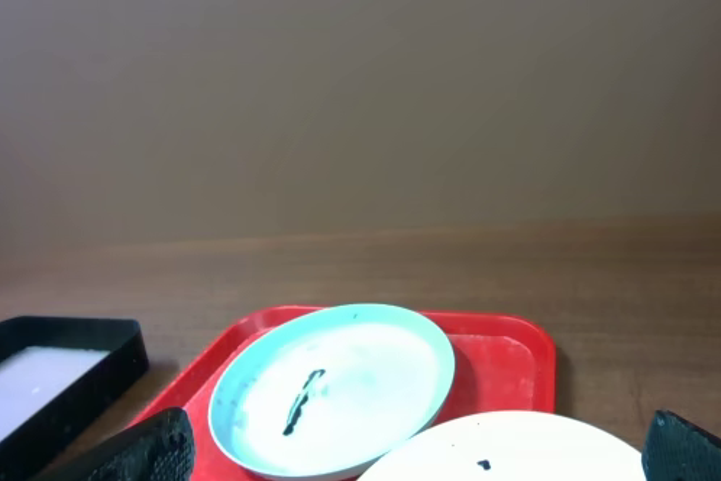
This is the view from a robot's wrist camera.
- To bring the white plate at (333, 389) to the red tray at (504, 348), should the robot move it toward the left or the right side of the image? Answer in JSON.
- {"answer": "right"}
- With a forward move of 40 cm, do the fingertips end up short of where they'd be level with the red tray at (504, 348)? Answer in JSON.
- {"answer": false}
